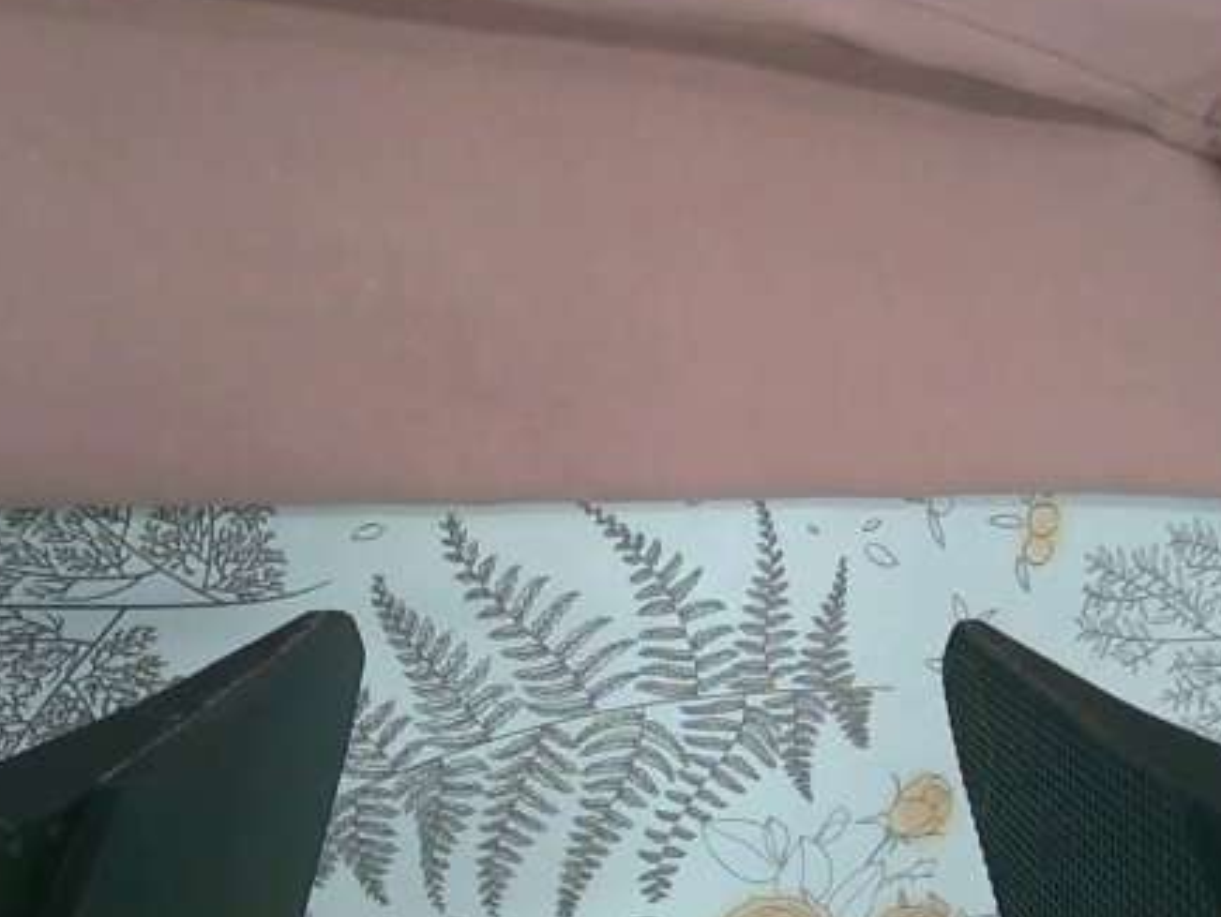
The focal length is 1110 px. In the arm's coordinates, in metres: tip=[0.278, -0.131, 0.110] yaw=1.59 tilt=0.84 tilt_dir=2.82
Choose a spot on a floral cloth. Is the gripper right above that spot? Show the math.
Floral cloth: at (654, 912)
Going straight down, the gripper lands at: (492, 550)
Error right in the picture ≈ 0.038 m
Error up in the picture ≈ -0.090 m
Picture right, in the arm's axes = (cos(yaw), sin(yaw)) = (cos(1.59), sin(1.59)) = (-0.019, 1.000)
Picture up, in the arm's axes = (-sin(yaw), cos(yaw)) = (-1.000, -0.019)
Move = error right × picture right + error up × picture up = 0.038 × (-0.019, 1.000) + (-0.090) × (-1.000, -0.019) = (0.089, 0.040) m
New position = tip + move = (0.278, -0.131) + (0.089, 0.040) = (0.367, -0.091) m
Distance to move = √(0.089² + 0.040²) = 0.098 m
Lined up (within 0.02 m)? 0.098 ≥ 0.02, so no
